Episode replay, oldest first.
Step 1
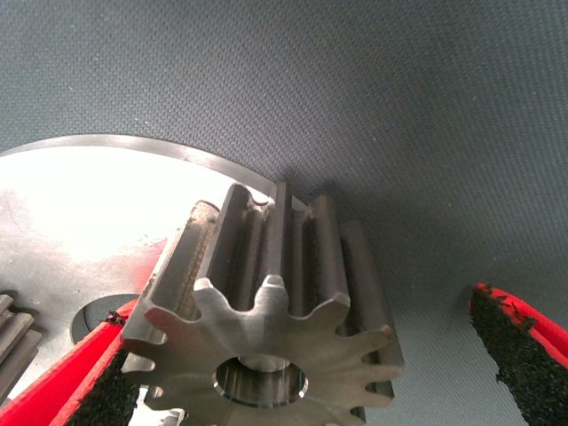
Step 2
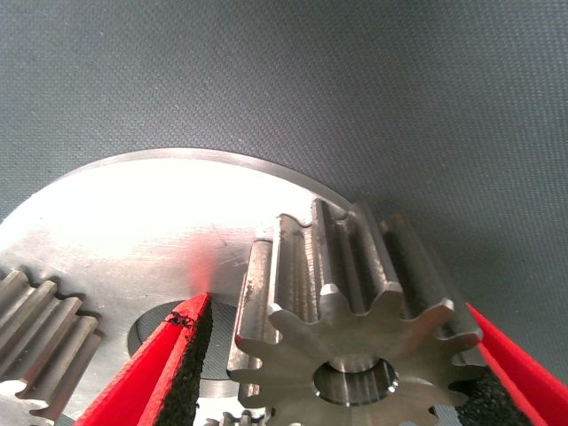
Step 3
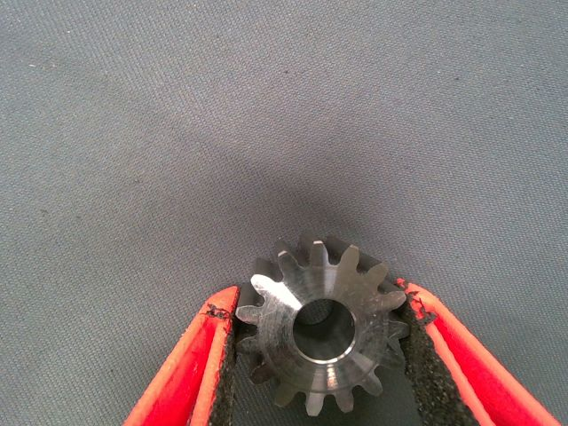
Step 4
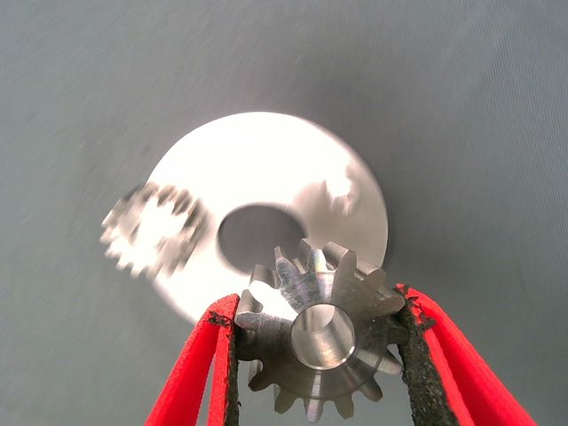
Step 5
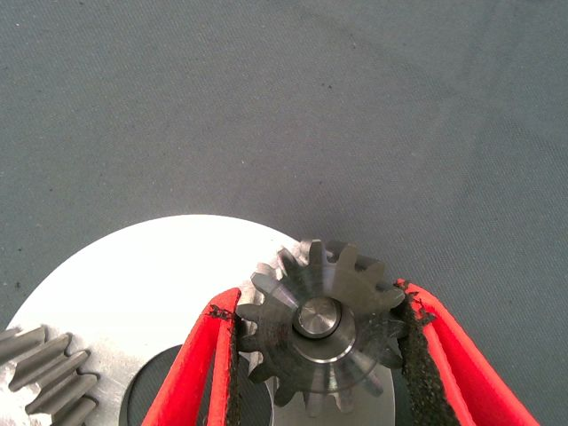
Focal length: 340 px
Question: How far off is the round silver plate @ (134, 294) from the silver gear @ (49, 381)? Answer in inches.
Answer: 1.3

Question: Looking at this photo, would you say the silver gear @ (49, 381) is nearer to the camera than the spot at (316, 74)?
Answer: yes

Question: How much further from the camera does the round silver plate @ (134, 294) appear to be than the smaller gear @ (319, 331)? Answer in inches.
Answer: 1.4

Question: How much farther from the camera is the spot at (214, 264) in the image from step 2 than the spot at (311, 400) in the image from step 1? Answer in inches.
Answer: 1.0

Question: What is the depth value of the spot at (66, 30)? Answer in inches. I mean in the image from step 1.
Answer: 2.5

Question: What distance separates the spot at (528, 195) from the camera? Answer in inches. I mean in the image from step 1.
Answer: 3.3

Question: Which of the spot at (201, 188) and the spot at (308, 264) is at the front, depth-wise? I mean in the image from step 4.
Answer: spot at (308, 264)

